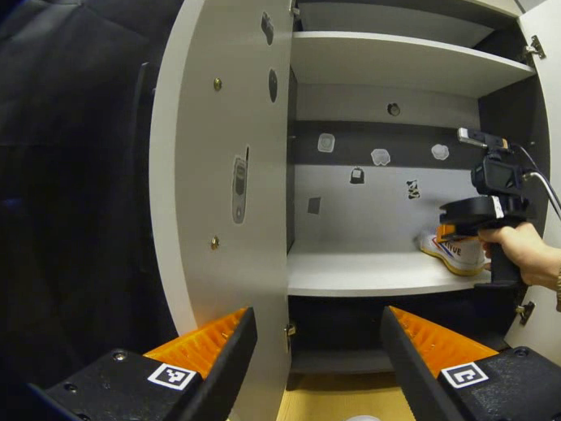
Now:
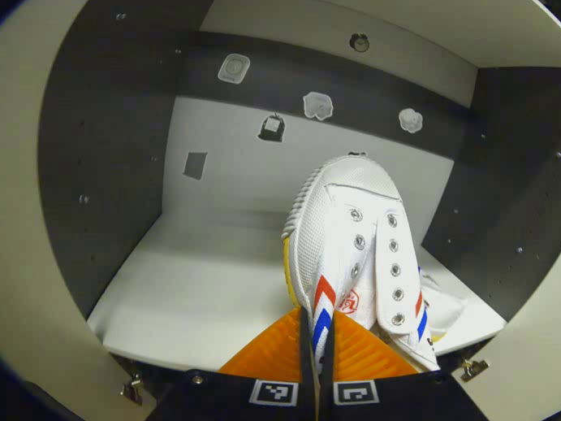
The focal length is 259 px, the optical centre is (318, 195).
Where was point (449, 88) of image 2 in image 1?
[461, 120]
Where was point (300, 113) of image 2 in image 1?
[371, 163]
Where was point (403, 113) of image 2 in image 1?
[434, 148]
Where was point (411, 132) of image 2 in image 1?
[442, 159]
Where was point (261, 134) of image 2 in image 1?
[351, 180]
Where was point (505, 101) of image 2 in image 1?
[498, 118]
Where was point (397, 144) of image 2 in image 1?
[435, 169]
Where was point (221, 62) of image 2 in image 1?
[317, 139]
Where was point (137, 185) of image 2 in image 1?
[289, 213]
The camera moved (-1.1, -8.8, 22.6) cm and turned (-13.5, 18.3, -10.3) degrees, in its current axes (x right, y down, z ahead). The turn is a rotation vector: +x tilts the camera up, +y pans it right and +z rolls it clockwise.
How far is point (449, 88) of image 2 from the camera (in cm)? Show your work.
Match in image 1: (461, 120)
Lens distortion: too large to triangulate
Estimated depth ≈ 38.4 cm
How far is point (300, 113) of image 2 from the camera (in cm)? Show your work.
Match in image 1: (371, 163)
Lens distortion: too large to triangulate
Estimated depth ≈ 35.5 cm
